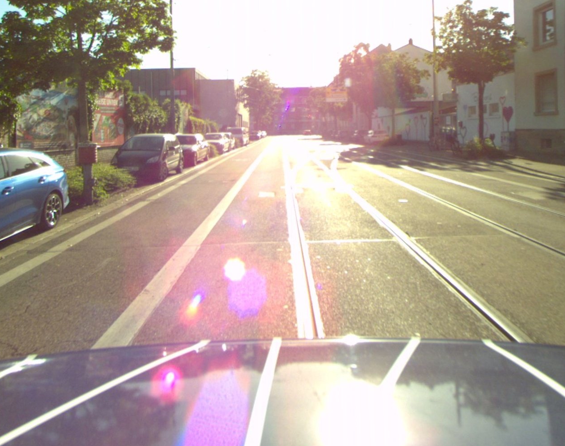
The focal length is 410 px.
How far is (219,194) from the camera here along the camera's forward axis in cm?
1110

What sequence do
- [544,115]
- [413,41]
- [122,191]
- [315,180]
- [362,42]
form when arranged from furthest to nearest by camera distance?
[413,41] > [362,42] > [544,115] > [315,180] > [122,191]

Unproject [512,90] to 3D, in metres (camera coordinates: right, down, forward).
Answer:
(12.15, -6.95, 20.72)

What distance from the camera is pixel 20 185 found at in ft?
20.4

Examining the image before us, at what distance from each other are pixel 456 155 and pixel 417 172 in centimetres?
808

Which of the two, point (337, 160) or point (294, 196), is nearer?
point (294, 196)

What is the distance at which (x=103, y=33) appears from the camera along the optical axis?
31.6ft

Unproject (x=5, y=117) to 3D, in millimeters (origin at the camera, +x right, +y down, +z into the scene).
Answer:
(-7622, -2887, 10798)

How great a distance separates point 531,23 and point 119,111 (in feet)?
66.4

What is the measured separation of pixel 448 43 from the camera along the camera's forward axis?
19.1 meters

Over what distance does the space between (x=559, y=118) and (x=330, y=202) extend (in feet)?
46.5

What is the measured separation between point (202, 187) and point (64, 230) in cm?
512

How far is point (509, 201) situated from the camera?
9.19 m

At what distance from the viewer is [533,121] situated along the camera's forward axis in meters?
19.4

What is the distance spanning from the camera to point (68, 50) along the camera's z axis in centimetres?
898

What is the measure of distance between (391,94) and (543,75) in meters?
14.2

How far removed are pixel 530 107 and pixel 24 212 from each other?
70.9ft

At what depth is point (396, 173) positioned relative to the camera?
586 inches

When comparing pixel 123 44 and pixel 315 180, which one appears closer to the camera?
pixel 123 44

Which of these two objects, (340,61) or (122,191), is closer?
(122,191)

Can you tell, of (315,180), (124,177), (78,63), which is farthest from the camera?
(315,180)

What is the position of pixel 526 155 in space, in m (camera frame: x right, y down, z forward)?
(12.16, -3.43, 20.27)

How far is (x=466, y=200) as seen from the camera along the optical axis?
9.48 meters
